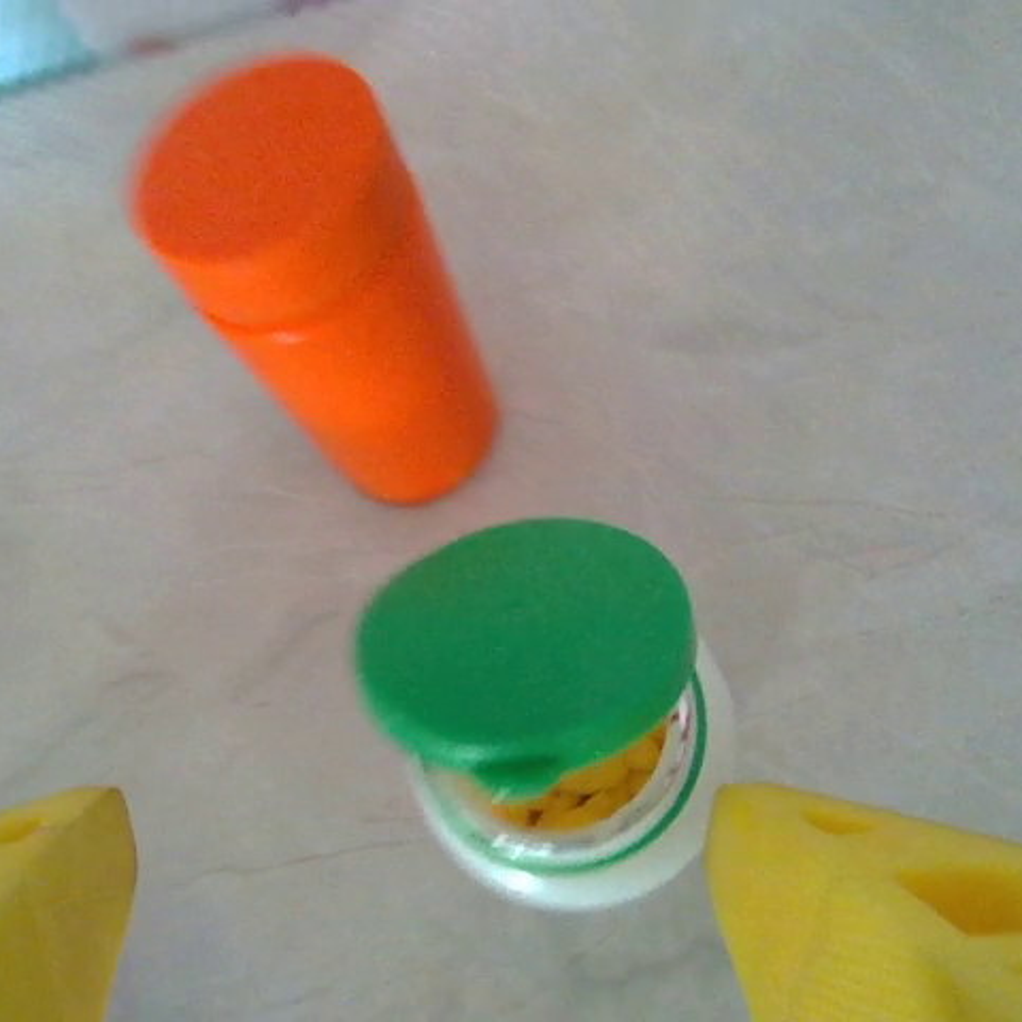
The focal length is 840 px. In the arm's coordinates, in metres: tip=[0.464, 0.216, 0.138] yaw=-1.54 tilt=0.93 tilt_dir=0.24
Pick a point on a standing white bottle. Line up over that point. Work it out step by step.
Standing white bottle: pixel (571, 837)
Going straight down, the gripper lands at: (441, 833)
Error right in the image: about 0.015 m
Error up in the image: about -0.001 m
Image right, in the arm's axes = (cos(yaw), sin(yaw)) = (cos(-1.54), sin(-1.54)) = (0.031, -1.000)
Image up, in the arm's axes = (-sin(yaw), cos(yaw)) = (1.000, 0.031)
Move = error right * image right + error up * image up = 0.015 * (0.031, -1.000) + (-0.001) * (1.000, 0.031) = (-0.001, -0.015) m
Goal = tip + move = (0.464, 0.216) + (-0.001, -0.015) = (0.463, 0.201) m
Length of the move = sqrt((-0.001)^2 + (-0.015)^2) = 0.015 m
Lined up before the move (within 0.02 m)? 0.015 < 0.02, so yes
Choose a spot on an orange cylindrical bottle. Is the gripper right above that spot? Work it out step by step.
Orange cylindrical bottle: pixel (320, 279)
Going straight down, the gripper lands at: (441, 833)
Error right in the image: about -0.022 m
Error up in the image: about 0.094 m
Image right, in the arm's axes = (cos(yaw), sin(yaw)) = (cos(-1.54), sin(-1.54)) = (0.031, -1.000)
Image up, in the arm's axes = (-sin(yaw), cos(yaw)) = (1.000, 0.031)
Move = error right * image right + error up * image up = -0.022 * (0.031, -1.000) + 0.094 * (1.000, 0.031) = (0.093, 0.025) m
Goal = tip + move = (0.464, 0.216) + (0.093, 0.025) = (0.557, 0.241) m
Length of the move = sqrt(0.093^2 + 0.025^2) = 0.096 m
Lined up (within 0.02 m)? 0.096 >= 0.02, so no
